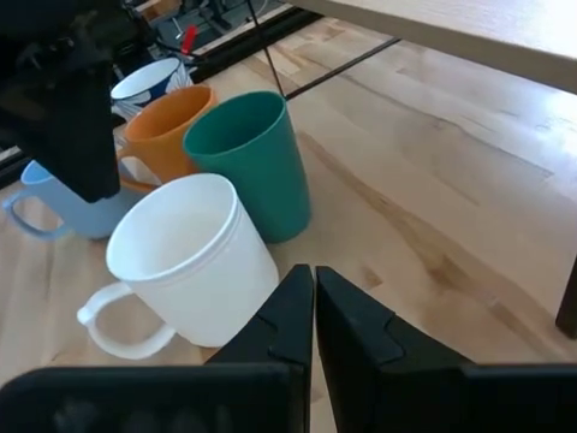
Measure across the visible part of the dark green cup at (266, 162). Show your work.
Real size ≈ 11.1 cm
Endpoints: (216, 106), (310, 210)
Size in pixels = √((310 - 216)² + (210 - 106)²) = 140 px
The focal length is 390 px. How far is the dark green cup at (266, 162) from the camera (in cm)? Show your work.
Distance = focal length · real size / size in pixels = 390 · 11.1 / 140 = 30.9 cm
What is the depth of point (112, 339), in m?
0.31
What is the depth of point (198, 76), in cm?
66.0
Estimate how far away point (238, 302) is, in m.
0.24
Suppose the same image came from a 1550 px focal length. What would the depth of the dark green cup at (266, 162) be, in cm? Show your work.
Distance = focal length · real size / size in pixels = 1550 · 11.1 / 140 = 122.9 cm
